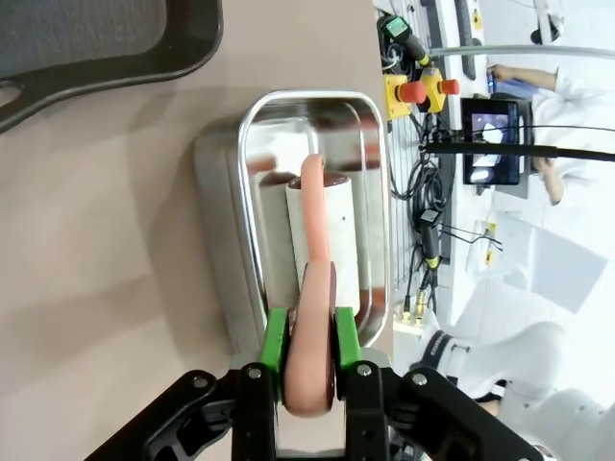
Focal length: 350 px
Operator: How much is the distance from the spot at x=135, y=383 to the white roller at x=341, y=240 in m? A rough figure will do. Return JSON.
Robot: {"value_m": 0.15}
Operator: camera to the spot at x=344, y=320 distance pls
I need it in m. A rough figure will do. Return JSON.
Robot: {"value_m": 0.14}
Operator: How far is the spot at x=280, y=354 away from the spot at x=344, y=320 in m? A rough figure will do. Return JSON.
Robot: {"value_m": 0.03}
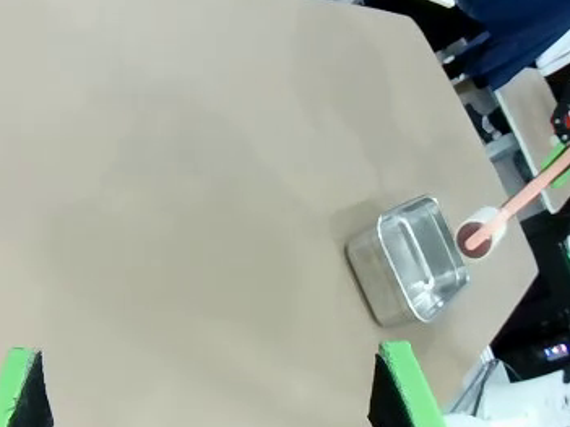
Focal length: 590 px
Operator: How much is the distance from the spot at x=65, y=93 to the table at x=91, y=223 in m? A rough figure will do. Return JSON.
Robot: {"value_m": 0.12}
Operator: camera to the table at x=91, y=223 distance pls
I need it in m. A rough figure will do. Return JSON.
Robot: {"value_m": 0.43}
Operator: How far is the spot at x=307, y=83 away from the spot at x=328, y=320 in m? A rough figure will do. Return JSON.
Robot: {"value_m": 0.32}
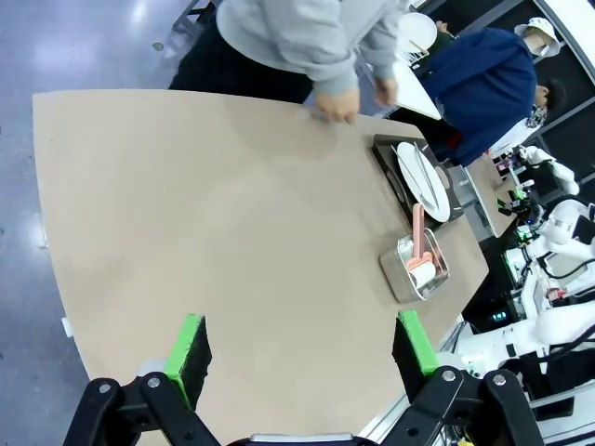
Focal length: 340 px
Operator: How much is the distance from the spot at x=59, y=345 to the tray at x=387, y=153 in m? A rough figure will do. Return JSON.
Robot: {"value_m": 1.14}
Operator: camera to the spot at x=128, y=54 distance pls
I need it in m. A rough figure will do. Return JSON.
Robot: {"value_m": 1.46}
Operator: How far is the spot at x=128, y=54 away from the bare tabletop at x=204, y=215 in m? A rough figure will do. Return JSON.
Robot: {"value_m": 1.56}
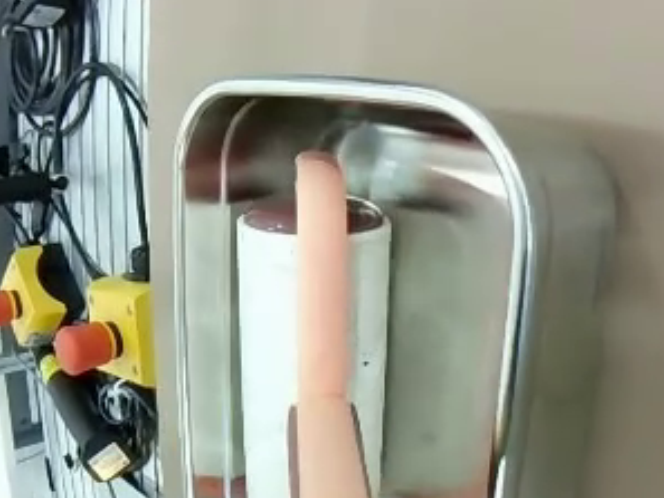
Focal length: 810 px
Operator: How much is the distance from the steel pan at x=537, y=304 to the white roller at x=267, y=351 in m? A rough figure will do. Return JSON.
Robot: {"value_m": 0.09}
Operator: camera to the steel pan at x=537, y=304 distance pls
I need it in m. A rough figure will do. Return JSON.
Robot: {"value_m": 0.16}
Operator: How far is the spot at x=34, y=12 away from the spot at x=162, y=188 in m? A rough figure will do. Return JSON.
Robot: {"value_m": 0.42}
